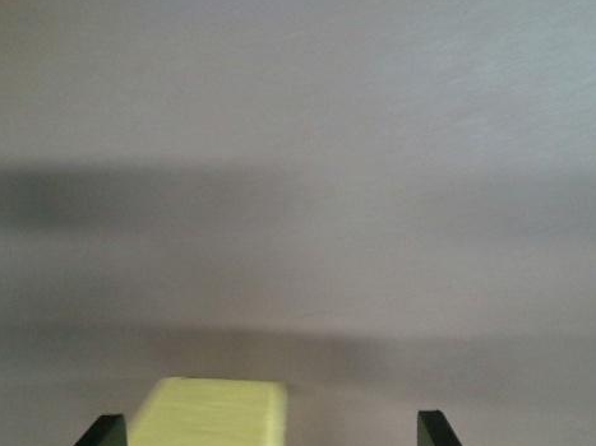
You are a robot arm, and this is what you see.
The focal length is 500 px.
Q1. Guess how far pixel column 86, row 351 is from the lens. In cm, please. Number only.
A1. 25

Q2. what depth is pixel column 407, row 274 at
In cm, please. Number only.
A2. 23

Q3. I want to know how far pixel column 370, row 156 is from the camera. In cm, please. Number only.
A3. 22

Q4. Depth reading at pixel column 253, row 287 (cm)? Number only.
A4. 23

